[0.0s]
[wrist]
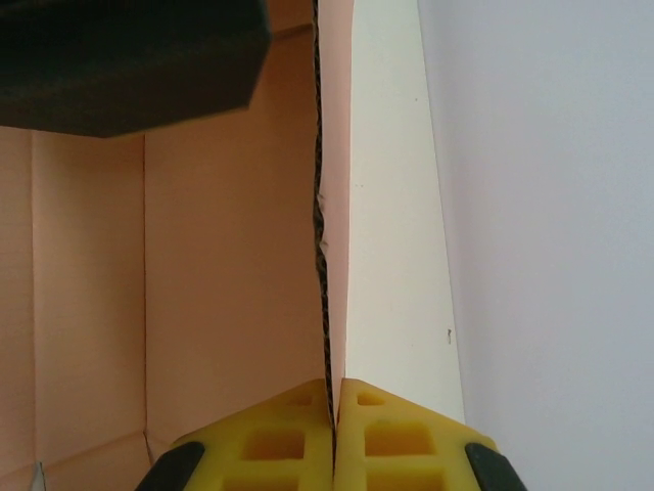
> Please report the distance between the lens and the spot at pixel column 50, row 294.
14.2 cm
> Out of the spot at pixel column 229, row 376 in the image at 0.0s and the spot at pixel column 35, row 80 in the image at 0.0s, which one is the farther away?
the spot at pixel column 229, row 376 in the image at 0.0s
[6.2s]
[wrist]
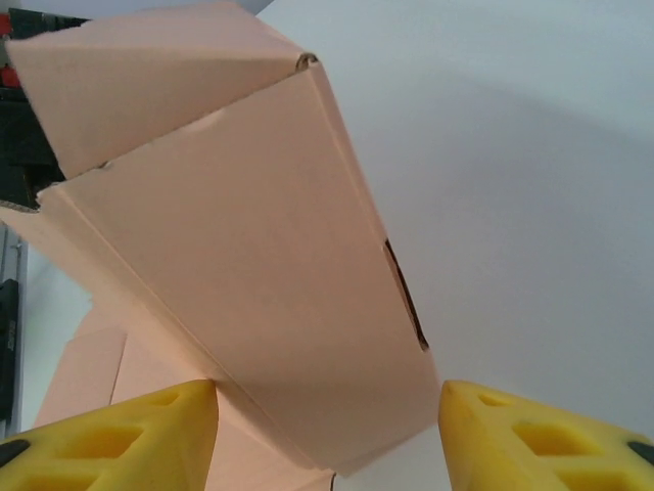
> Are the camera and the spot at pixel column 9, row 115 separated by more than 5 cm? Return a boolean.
true
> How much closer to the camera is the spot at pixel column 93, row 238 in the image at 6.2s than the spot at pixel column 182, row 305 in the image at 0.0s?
9.7 cm
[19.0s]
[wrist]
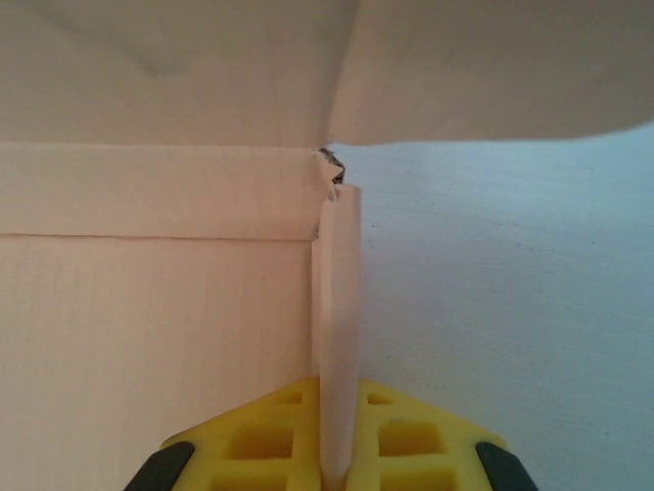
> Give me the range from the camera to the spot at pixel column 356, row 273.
6.5 cm
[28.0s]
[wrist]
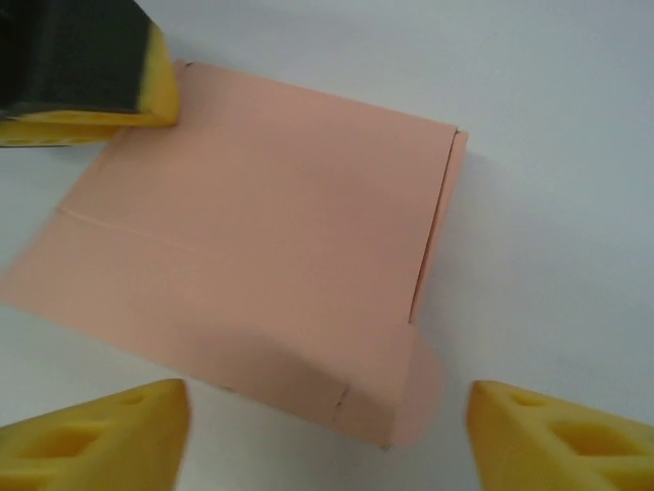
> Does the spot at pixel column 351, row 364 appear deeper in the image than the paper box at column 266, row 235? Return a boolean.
false
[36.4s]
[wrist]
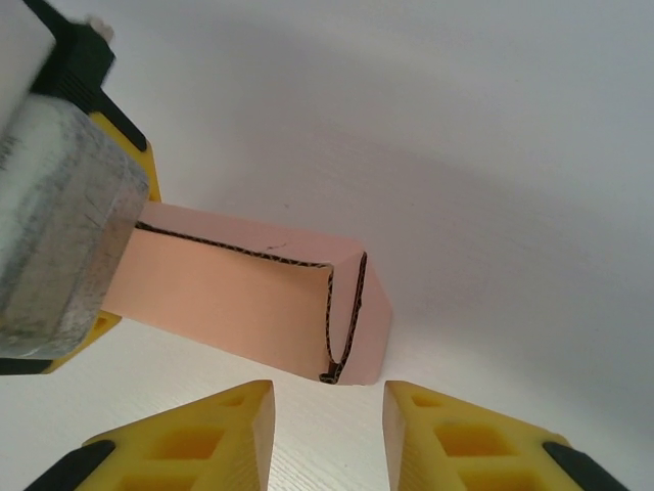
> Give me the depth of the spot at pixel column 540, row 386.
18.3 cm
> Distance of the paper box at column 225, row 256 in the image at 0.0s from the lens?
15.4 cm
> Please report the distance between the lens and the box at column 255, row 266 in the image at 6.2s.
8.0 cm
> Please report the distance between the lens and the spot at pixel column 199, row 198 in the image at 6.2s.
6.9 cm
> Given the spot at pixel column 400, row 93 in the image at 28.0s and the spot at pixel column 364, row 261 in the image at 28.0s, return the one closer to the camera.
the spot at pixel column 364, row 261 in the image at 28.0s
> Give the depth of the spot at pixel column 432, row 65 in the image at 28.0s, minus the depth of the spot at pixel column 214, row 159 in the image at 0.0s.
10.4 cm
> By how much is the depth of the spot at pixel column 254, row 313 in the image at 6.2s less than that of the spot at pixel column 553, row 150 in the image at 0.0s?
32.8 cm
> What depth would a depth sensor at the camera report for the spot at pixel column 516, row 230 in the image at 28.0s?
20.0 cm
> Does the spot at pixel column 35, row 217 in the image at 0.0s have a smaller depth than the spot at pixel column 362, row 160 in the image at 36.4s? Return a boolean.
true
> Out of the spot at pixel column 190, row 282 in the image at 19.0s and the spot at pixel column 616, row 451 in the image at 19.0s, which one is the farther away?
the spot at pixel column 190, row 282 in the image at 19.0s
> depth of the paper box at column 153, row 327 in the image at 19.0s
10.9 cm
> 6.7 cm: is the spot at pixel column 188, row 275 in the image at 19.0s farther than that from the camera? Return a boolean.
true
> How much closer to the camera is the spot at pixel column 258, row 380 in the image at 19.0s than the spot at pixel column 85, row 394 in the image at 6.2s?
21.5 cm
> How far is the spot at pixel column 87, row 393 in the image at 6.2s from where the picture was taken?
31.9 cm
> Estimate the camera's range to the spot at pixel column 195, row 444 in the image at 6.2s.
7.9 cm
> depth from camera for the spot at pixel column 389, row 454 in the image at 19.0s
7.1 cm
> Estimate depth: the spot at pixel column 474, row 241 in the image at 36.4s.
20.7 cm
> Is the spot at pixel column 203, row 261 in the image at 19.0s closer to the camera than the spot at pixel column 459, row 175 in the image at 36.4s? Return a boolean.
true
